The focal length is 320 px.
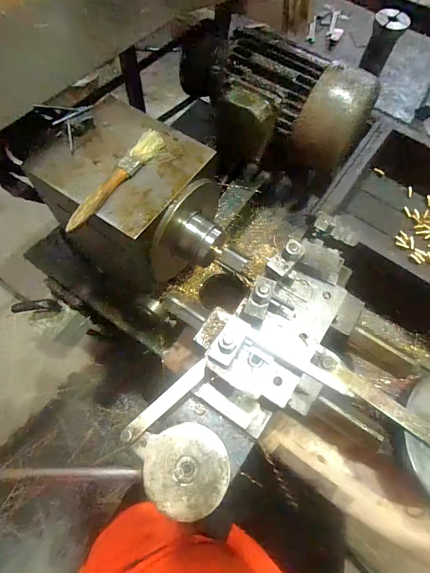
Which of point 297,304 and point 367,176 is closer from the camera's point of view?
point 297,304

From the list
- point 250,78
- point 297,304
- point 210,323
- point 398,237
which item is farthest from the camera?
point 398,237

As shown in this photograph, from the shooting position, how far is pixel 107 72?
482 millimetres

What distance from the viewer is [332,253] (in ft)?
1.631

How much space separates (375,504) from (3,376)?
1330 mm

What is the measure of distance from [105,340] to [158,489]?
103.6 centimetres

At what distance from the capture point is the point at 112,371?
1295 millimetres

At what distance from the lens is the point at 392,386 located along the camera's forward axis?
0.475 metres

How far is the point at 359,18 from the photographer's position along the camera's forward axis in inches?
31.53

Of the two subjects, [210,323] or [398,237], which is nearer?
[210,323]

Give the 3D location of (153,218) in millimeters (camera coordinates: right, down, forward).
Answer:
(-68, -74, 353)

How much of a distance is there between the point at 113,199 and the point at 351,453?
507 mm

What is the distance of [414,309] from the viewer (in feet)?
1.841

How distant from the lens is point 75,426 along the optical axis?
119.7 centimetres

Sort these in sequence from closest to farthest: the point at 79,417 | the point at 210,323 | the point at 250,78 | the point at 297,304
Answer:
1. the point at 297,304
2. the point at 210,323
3. the point at 250,78
4. the point at 79,417

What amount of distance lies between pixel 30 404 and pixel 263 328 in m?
1.173

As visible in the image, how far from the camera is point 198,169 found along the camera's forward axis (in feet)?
1.262

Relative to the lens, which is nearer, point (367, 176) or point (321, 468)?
point (321, 468)

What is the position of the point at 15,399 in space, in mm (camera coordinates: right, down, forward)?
(-751, 425, 1215)

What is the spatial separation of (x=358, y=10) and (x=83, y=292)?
95.1cm

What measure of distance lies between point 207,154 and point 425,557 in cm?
62.6

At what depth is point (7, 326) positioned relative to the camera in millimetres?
1375

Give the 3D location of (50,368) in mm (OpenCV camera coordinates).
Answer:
(-659, 329, 1291)
